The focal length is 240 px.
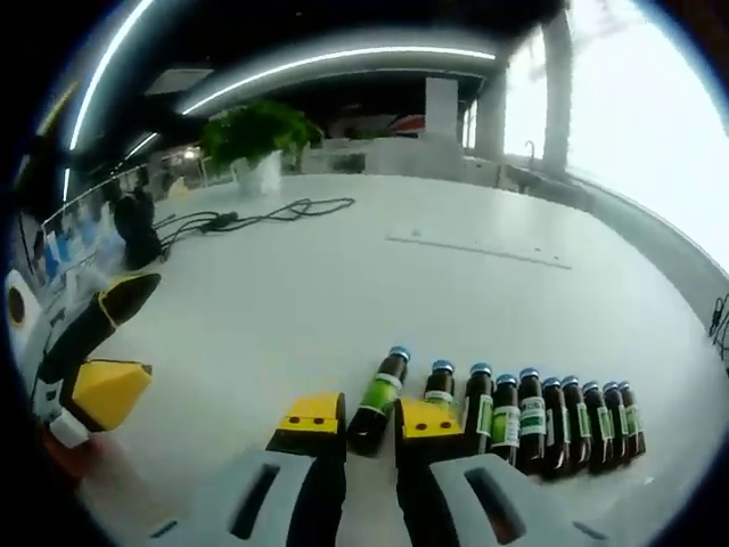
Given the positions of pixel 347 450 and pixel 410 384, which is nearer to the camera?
pixel 347 450

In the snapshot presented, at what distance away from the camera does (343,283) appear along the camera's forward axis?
0.249m

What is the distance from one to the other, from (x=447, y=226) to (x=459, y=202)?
0.201 metres

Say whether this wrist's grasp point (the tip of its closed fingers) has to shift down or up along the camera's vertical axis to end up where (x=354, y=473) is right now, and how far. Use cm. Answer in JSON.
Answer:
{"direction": "down", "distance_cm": 4.6}

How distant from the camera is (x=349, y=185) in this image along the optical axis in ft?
2.261

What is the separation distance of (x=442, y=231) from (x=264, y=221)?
33.0cm

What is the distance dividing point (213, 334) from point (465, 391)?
0.693 feet

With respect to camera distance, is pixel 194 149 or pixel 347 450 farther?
pixel 194 149

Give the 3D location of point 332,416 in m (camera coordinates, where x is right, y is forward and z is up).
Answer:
(-0.017, 0.084, -0.054)

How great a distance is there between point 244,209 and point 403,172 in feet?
2.528

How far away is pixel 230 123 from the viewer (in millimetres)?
472

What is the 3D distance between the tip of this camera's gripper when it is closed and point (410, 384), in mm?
27

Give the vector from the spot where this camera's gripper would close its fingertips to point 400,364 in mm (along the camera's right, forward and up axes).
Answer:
(4, 17, 3)

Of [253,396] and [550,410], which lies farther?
[253,396]

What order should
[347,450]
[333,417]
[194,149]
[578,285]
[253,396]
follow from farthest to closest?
[194,149] → [578,285] → [253,396] → [347,450] → [333,417]

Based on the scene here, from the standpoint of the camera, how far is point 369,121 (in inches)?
164.15

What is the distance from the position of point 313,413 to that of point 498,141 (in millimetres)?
4344

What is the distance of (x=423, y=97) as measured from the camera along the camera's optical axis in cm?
376.1

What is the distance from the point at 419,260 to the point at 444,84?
16.947ft

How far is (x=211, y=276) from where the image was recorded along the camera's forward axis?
26.3cm

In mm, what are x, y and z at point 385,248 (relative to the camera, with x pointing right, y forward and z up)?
(13, 320, 43)

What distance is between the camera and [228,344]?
0.171 meters

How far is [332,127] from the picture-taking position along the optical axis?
4.290 metres

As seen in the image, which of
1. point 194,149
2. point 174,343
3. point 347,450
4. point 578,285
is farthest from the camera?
point 194,149

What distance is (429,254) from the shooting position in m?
0.307

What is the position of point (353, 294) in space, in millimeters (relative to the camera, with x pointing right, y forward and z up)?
(-22, 233, -13)

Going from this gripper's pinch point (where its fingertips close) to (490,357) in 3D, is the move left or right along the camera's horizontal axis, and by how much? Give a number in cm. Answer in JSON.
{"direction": "right", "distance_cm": 7.6}
